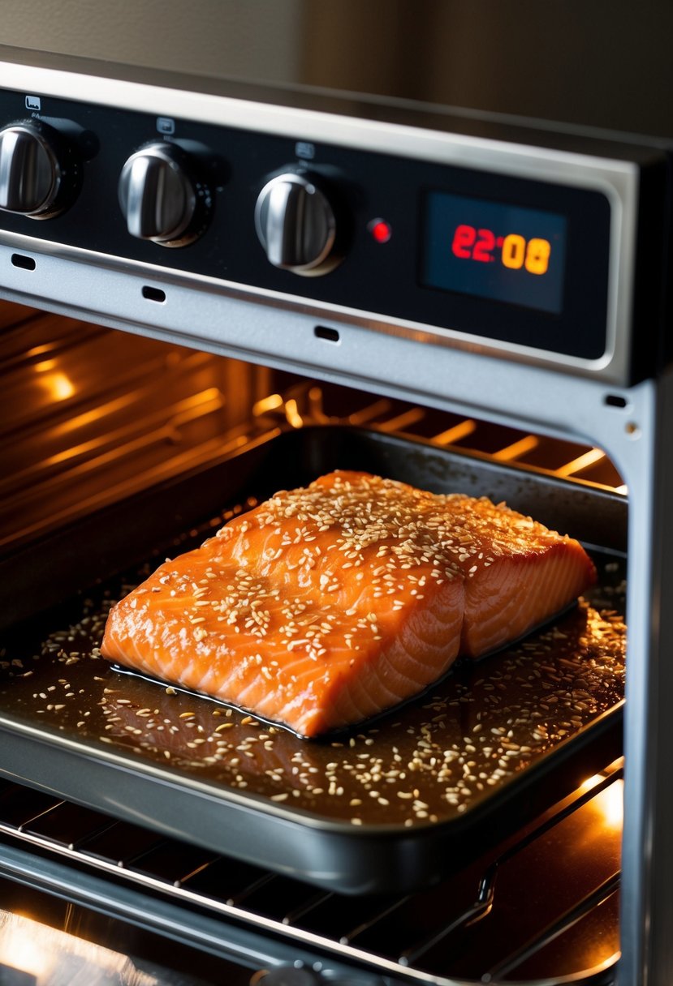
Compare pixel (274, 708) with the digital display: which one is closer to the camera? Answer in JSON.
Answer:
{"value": "digital display"}
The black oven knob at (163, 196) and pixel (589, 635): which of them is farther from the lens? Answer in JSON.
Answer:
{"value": "pixel (589, 635)"}
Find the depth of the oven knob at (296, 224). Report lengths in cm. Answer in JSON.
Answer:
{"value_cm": 86.5}
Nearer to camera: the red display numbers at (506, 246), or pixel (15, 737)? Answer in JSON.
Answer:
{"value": "red display numbers at (506, 246)"}
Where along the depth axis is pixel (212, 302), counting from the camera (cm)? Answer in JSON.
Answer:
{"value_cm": 93.4}
